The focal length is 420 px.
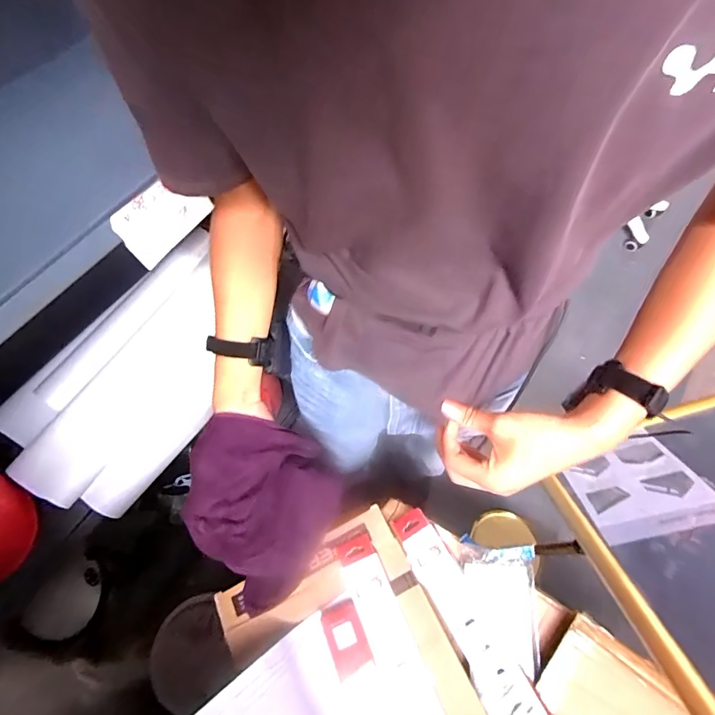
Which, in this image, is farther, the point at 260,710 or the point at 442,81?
the point at 260,710

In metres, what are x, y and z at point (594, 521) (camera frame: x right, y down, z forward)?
(0.301, 0.208, 0.534)

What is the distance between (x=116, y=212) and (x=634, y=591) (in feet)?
2.36

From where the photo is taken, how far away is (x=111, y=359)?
87.9 cm

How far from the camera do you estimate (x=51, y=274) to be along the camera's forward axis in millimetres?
480

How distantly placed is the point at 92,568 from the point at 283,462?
0.86 meters

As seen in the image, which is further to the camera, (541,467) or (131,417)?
(131,417)

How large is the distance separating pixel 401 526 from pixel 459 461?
34.4 centimetres

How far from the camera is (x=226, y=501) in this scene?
0.48 meters

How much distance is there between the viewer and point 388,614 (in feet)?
2.00

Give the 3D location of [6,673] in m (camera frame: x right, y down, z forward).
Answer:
(-0.717, 0.646, 0.861)

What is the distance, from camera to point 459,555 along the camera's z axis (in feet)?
2.25

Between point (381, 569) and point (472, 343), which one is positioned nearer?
point (472, 343)

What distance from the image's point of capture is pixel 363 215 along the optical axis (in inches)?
11.93

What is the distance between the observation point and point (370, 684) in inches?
22.63

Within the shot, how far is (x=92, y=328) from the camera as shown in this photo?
0.91 metres

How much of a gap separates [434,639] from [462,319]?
1.637ft

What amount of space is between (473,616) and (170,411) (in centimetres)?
69.9

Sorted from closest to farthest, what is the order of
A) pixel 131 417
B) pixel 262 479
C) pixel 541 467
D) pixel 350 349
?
pixel 541 467
pixel 350 349
pixel 262 479
pixel 131 417

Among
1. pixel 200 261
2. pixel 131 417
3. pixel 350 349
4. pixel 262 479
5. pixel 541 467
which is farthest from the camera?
pixel 200 261

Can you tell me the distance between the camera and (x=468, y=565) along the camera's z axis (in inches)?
26.16

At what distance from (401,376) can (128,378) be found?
68.6cm

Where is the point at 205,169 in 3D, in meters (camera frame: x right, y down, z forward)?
(-0.123, -0.153, 0.341)
